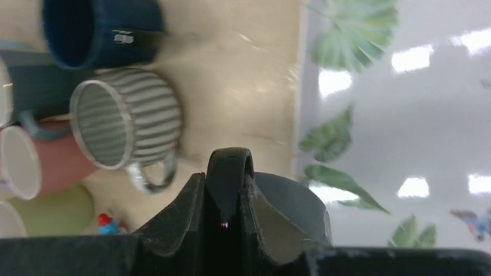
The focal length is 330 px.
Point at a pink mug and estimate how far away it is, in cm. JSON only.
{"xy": [45, 165], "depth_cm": 33.7}
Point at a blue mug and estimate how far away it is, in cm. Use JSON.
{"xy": [21, 87], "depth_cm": 32.3}
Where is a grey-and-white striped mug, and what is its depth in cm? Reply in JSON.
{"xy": [125, 111], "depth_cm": 28.2}
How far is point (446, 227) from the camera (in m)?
0.228
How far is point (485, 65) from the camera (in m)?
0.198
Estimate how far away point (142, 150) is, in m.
0.300
